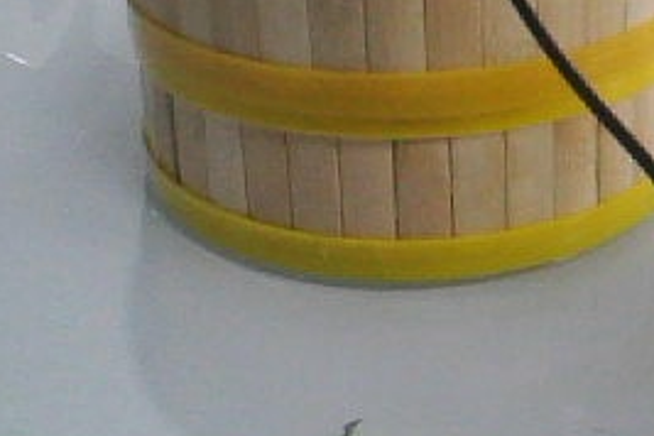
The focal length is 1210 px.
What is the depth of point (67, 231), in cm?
43.9
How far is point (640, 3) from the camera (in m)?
0.398
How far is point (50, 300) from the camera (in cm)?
40.1
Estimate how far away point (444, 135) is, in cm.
38.2
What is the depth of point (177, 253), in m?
0.423
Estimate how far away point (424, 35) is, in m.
0.367
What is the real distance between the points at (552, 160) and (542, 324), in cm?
5.3
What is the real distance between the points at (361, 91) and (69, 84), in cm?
23.6
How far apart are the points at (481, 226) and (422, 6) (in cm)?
7.9
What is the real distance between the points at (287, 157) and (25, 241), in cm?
11.5
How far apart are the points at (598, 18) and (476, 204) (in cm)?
7.2
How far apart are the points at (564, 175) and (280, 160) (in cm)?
9.3
